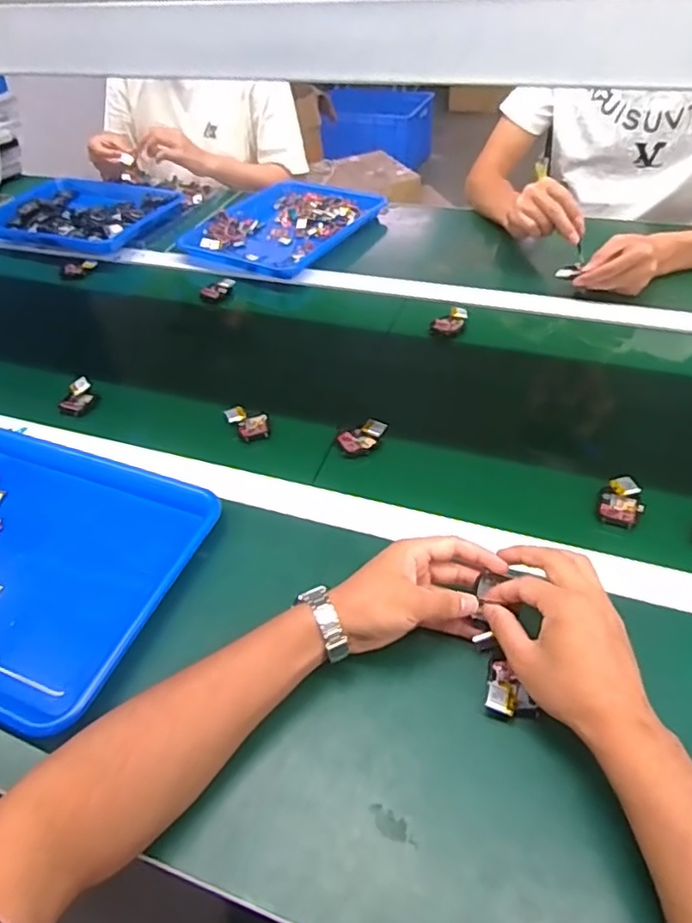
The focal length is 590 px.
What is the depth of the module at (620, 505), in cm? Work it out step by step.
Edge pixels: (625, 475), (625, 528)
True size: about 5.1 cm
Size in pixels = 528 - 475 = 53 px
Depth = focal length * true size / size in pixels = 590 * 5.1 / 53 = 56.8 cm
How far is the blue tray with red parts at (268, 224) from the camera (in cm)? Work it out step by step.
Edge pixels: (176, 247), (385, 201)
True size: about 37.9 cm
Size in pixels = sqrt((385 - 176)^2 + (247 - 201)^2) = 214 px
Depth = focal length * true size / size in pixels = 590 * 37.9 / 214 = 104.5 cm
